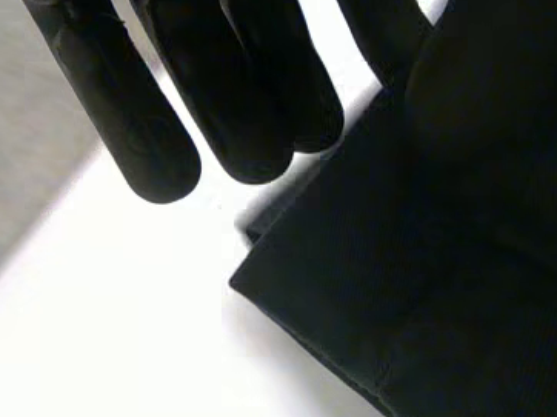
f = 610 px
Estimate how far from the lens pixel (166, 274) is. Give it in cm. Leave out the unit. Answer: 29.0
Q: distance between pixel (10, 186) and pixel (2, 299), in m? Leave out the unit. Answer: 0.099
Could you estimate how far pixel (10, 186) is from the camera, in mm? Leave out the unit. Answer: 496
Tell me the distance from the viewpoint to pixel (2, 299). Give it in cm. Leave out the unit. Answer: 44.4
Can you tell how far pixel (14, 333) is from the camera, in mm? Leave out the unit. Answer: 381
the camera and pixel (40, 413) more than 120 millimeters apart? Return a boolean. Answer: True
